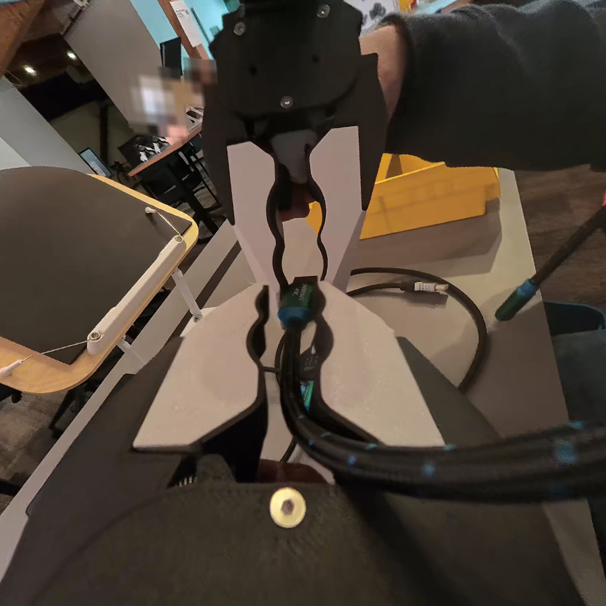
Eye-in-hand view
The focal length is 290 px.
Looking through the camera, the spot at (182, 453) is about 59 millimeters away.
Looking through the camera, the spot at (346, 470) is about 59 millimeters away.
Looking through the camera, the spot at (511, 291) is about 339 millimeters away.
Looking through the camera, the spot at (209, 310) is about 601 millimeters away.
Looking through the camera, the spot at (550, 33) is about 183 millimeters away.
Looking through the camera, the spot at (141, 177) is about 2695 millimeters away.
